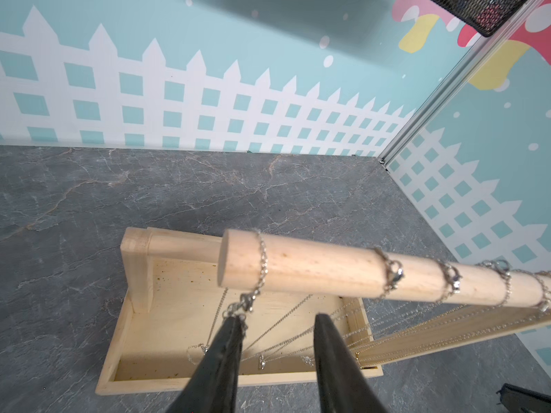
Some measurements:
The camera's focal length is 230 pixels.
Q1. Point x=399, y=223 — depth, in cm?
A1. About 57.2 centimeters

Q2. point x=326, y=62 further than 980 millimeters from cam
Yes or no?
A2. No

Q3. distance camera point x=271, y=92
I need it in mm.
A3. About 444 millimeters

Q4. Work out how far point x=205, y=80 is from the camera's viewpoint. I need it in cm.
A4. About 38.0 centimeters

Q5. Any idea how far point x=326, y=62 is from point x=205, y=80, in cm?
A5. About 23.6 centimeters

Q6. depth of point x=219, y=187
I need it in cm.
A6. About 41.0 centimeters

